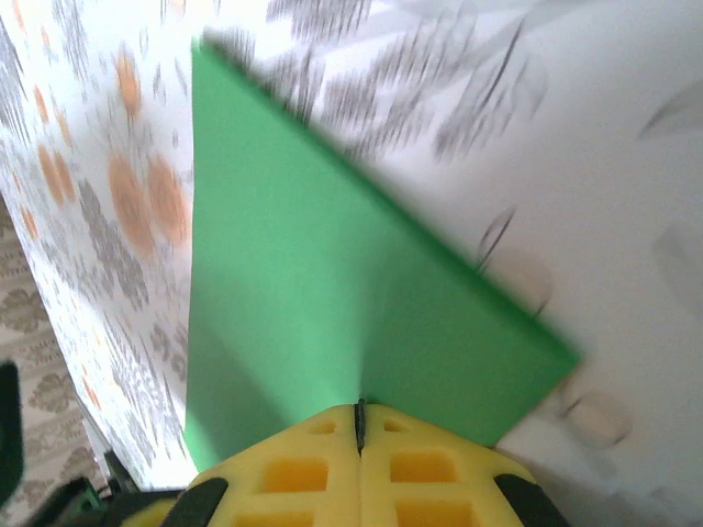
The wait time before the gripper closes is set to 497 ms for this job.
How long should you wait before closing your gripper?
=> 497 ms
Okay, point (x=395, y=165) versus the green paper located at (x=320, y=298): which one's closer to the camera?
=> Point (x=395, y=165)
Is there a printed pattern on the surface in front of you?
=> Yes, the surface has a printed pattern on it.
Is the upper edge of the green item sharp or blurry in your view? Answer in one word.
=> Blurry
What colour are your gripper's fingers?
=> Yellow
